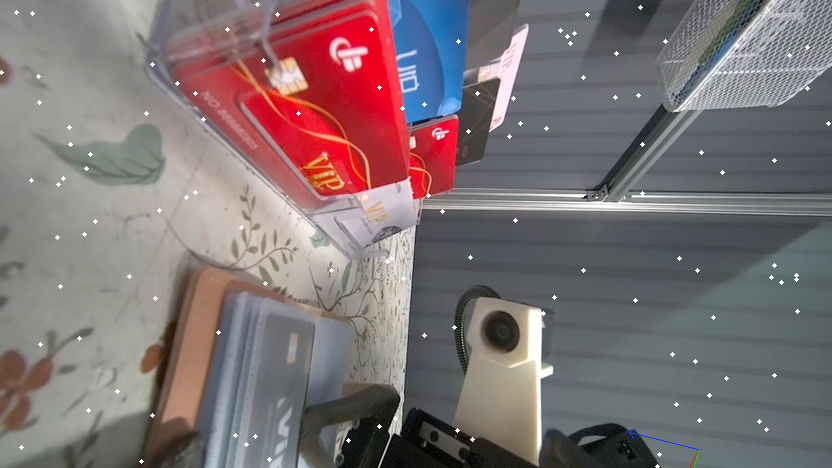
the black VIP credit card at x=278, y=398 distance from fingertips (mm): 47
